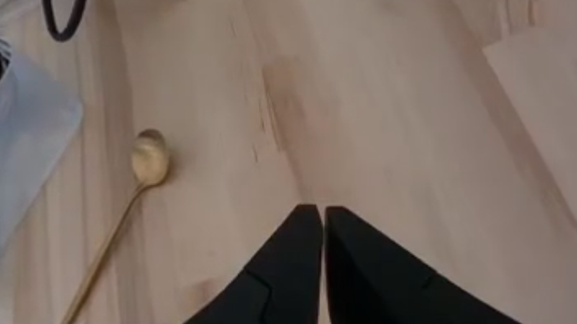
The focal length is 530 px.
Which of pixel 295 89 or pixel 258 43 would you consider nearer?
pixel 295 89

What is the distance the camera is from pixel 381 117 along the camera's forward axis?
339 millimetres

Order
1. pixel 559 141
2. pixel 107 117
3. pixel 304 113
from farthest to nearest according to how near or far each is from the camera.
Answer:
pixel 107 117 > pixel 304 113 > pixel 559 141

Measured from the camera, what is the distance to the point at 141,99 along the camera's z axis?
1.382ft

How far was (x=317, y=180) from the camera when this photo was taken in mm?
338

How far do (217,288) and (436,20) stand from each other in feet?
0.740

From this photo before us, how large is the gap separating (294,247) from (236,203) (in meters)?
0.271

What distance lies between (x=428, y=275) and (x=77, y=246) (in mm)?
362

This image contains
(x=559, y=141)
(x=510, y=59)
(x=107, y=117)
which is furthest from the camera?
(x=107, y=117)

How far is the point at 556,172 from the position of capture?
0.943ft

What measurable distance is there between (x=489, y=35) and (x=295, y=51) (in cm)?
13.1

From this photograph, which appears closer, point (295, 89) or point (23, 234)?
point (295, 89)

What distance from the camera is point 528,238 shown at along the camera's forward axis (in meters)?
0.281

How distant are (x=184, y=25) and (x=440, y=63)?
214mm

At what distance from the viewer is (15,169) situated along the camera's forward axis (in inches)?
17.42

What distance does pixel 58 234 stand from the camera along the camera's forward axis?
400mm

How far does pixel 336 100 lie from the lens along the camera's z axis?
0.355 meters

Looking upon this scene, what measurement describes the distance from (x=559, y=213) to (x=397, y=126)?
103mm

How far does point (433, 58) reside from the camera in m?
0.341

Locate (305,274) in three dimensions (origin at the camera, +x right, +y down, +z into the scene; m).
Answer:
(0.002, 0.016, 0.076)

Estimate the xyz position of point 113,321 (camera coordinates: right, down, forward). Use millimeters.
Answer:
(-116, 106, 353)

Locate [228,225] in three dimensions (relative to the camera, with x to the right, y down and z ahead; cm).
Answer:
(-3.9, 4.1, 34.9)

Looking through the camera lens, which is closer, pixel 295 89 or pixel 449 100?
pixel 449 100
